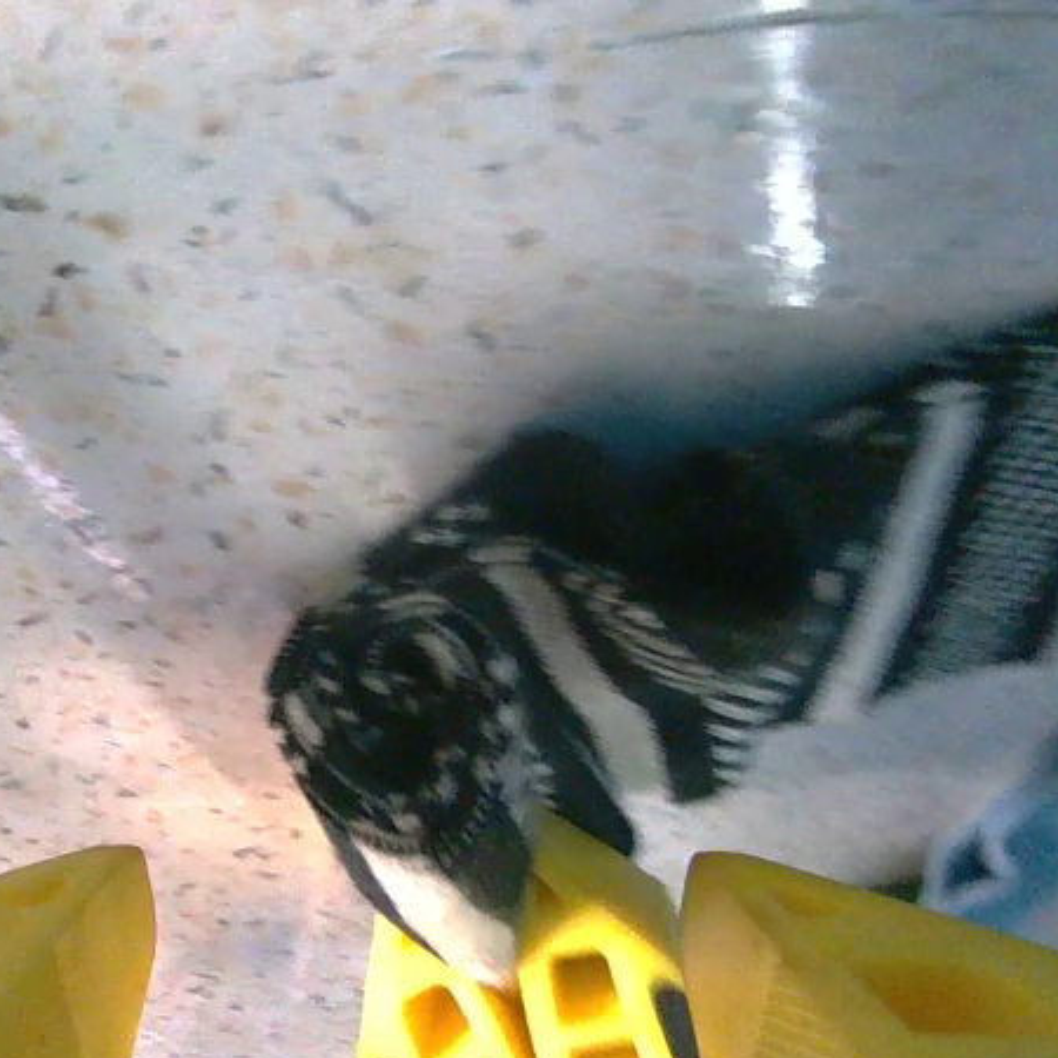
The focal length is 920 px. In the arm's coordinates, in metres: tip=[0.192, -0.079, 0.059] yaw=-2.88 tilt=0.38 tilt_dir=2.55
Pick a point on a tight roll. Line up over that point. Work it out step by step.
Tight roll: pixel (414, 704)
Going straight down, the gripper lands at: (336, 616)
Offset right in the picture ≈ 0.007 m
Offset up in the picture ≈ -0.007 m
Picture right, in the arm's axes = (cos(yaw), sin(yaw)) = (cos(-2.88), sin(-2.88)) = (-0.966, -0.259)
Picture up, in the arm's axes = (-sin(yaw), cos(yaw)) = (0.259, -0.966)
Move = offset right × picture right + offset up × picture up = 0.007 × (-0.966, -0.259) + (-0.007) × (0.259, -0.966) = (-0.009, 0.005) m
Goal = tip + move = (0.192, -0.079) + (-0.009, 0.005) = (0.183, -0.074) m
Length of the move = √((-0.009)² + 0.005²) = 0.010 m
Lined up already (within 0.02 m)? 0.010 < 0.02, so yes
